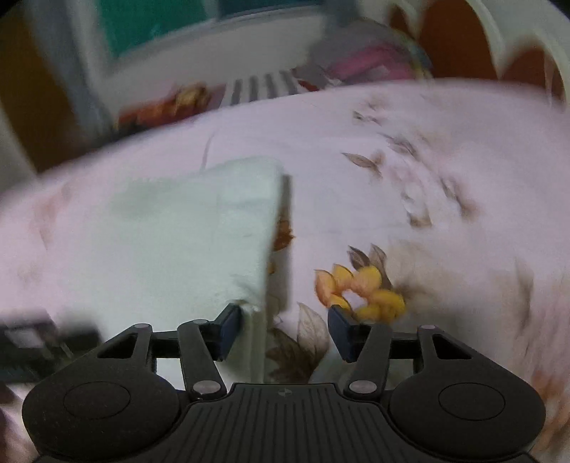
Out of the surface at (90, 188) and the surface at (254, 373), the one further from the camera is the surface at (90, 188).
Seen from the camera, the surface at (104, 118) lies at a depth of 140.1 centimetres.
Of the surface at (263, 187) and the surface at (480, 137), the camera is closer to the surface at (263, 187).
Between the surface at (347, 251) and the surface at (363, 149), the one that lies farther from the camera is the surface at (363, 149).
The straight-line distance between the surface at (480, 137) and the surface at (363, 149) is 17.8 centimetres.
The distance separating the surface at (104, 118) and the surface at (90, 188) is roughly 166.2 centimetres.
